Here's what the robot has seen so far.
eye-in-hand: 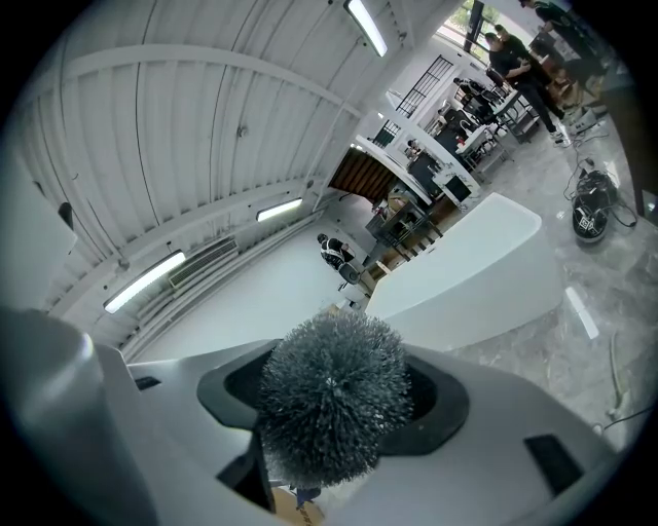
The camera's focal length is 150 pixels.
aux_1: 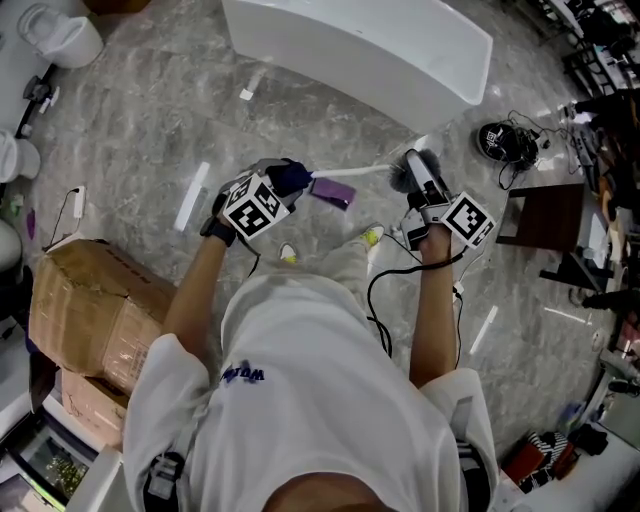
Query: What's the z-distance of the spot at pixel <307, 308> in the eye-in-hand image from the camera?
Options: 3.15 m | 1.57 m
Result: 3.15 m
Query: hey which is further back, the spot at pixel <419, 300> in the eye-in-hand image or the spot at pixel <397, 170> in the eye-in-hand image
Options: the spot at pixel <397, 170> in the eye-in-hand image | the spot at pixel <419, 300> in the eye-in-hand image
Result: the spot at pixel <397, 170> in the eye-in-hand image
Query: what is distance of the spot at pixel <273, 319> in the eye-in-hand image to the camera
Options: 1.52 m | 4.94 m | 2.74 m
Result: 2.74 m
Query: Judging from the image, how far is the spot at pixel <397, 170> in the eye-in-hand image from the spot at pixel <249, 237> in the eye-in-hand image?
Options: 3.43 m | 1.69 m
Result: 3.43 m
